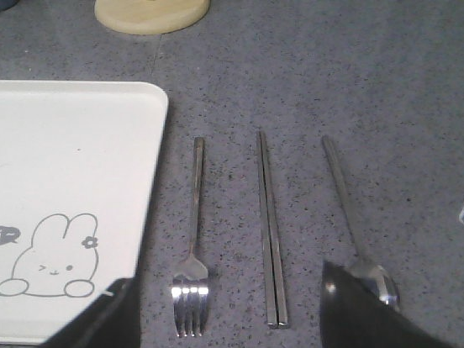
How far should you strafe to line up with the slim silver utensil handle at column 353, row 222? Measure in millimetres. 94 millimetres to the right
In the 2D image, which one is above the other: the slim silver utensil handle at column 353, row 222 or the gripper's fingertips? the slim silver utensil handle at column 353, row 222
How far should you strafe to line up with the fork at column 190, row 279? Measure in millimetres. 28 millimetres to the left
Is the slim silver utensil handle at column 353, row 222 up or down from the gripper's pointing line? down
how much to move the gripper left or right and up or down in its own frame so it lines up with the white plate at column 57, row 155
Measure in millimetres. 155 millimetres to the left; 30 millimetres down
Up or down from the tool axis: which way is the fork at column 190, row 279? down
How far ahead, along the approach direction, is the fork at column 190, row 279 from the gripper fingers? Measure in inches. 5.9 inches
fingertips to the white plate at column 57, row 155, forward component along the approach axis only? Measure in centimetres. 26.2 centimetres
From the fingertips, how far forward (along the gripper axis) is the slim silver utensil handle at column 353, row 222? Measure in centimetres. 19.2 centimetres
